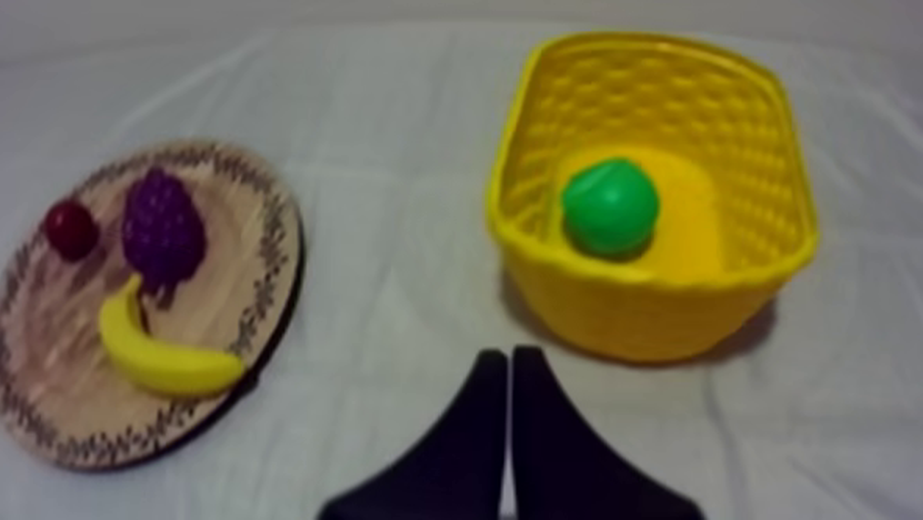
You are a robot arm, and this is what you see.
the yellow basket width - 17.9 centimetres
